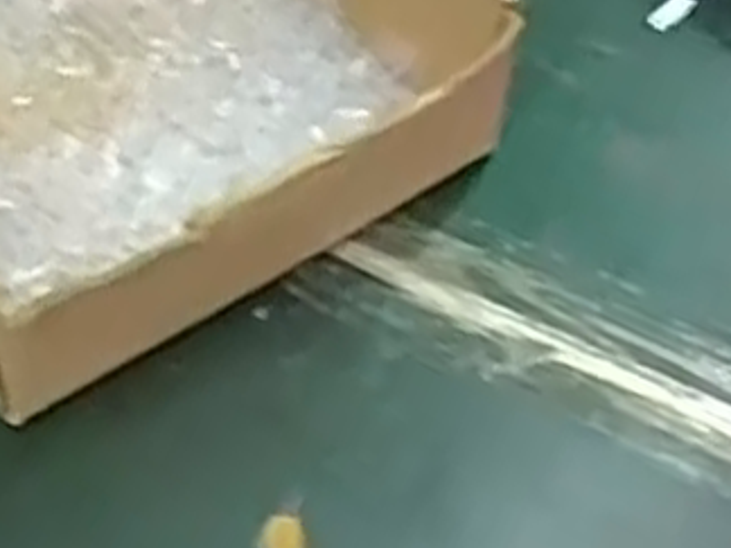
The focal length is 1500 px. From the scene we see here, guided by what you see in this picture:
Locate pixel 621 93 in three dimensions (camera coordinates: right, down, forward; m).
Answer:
(0.095, -0.067, 0.558)

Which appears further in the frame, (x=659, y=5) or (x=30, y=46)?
(x=659, y=5)

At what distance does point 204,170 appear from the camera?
49.6 cm

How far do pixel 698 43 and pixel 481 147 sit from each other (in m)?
0.118

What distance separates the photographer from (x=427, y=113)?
1.568 ft

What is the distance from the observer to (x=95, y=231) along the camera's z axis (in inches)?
18.84

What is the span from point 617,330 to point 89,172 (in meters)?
0.182

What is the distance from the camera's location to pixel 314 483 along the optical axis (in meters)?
0.448

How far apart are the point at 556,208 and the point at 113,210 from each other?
0.154 metres

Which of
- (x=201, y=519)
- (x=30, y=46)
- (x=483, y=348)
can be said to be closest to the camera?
(x=201, y=519)

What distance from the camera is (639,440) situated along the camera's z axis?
46.8cm

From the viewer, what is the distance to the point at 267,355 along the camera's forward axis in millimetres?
476

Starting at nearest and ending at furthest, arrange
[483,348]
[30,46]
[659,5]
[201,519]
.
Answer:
1. [201,519]
2. [483,348]
3. [30,46]
4. [659,5]

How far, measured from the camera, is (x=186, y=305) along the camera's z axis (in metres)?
0.438

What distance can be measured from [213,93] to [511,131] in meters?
0.107

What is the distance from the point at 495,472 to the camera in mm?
457

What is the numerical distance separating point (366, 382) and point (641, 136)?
154 millimetres

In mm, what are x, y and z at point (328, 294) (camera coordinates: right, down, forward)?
(-12, 7, 495)

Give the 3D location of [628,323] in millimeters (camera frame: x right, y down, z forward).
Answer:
(86, 16, 493)

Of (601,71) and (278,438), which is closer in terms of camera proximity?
(278,438)

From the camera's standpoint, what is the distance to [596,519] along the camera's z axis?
45.1cm

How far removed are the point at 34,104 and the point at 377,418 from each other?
0.172 meters
